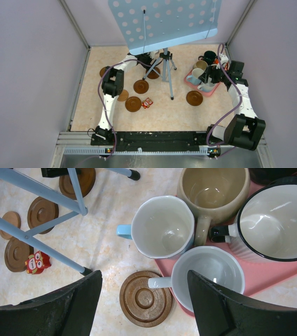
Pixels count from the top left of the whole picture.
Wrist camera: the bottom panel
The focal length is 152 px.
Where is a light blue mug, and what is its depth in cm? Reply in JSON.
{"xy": [163, 225], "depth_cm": 26.7}
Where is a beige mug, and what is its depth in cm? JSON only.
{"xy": [214, 189], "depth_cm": 26.6}
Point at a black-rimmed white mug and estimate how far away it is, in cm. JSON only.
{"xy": [266, 220], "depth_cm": 25.1}
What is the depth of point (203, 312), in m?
0.108
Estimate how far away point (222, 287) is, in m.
0.102
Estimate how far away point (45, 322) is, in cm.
6.6
